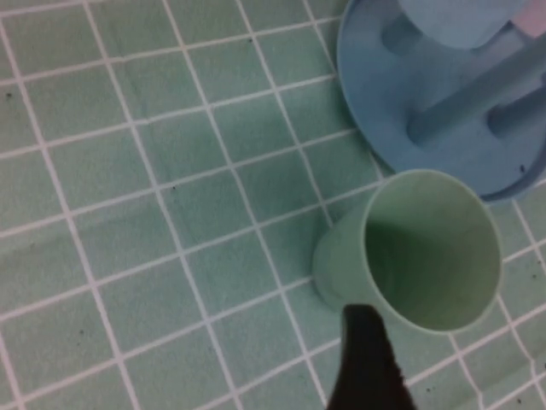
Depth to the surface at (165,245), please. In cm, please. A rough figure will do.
29 cm
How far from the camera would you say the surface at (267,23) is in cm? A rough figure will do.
36 cm
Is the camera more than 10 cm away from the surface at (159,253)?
Yes
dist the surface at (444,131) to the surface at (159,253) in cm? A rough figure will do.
20 cm
